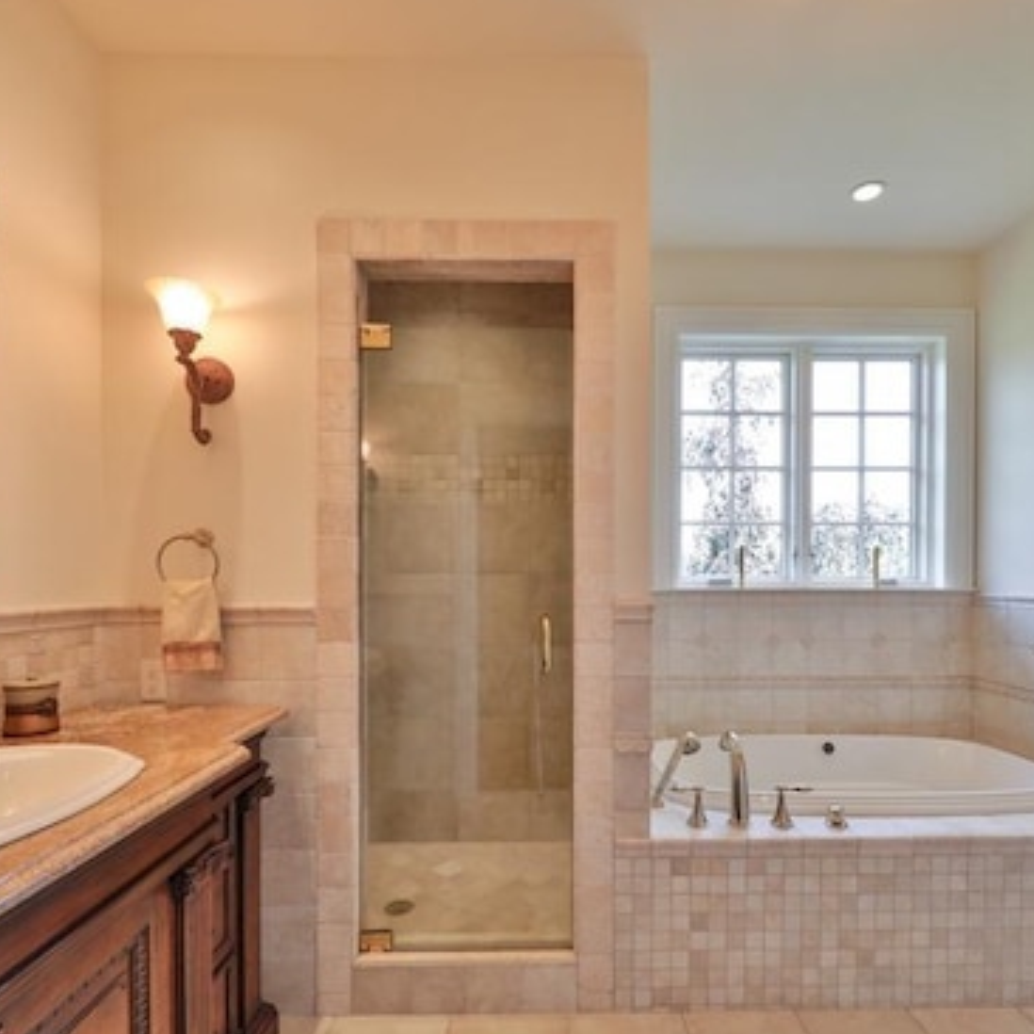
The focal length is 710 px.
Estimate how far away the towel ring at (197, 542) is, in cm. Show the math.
Edges: (153, 557), (220, 557)
Real size ≈ 18.9 cm
Size in pixels = 220 - 153 = 67 px
Depth = focal length × real size / size in pixels = 710 × 18.9 / 67 = 200.3 cm
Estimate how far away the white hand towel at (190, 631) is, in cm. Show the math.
Edges: (192, 579), (192, 673)
Real size ≈ 25.4 cm
Size in pixels = 673 - 579 = 94 px
Depth = focal length × real size / size in pixels = 710 × 25.4 / 94 = 191.9 cm
